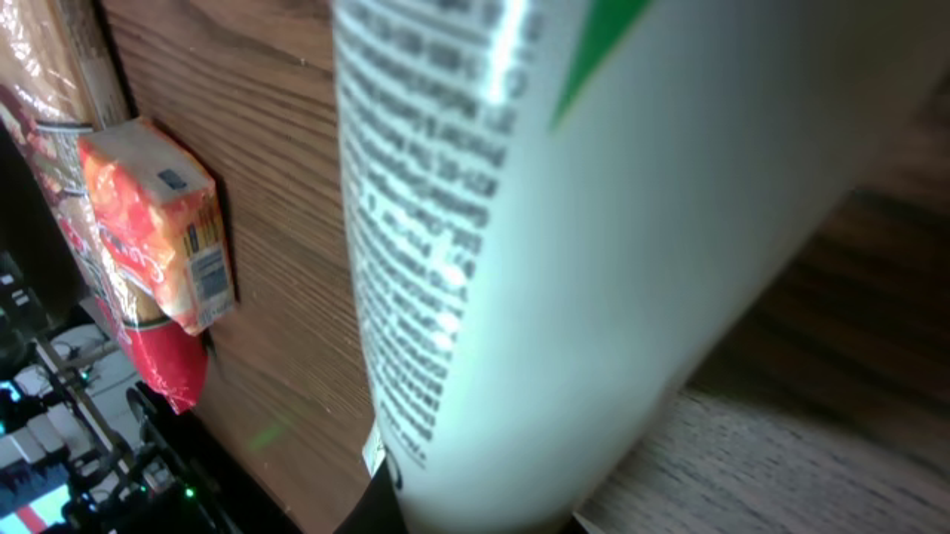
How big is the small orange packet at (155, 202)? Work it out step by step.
True size ≈ 8.8 cm
Endpoints: (132, 120), (193, 334)
Size in the image = √((193 - 132)² + (334 - 120)²) = 223 px
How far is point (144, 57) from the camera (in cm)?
16.9
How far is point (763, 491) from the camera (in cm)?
7.7
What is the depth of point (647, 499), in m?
0.105
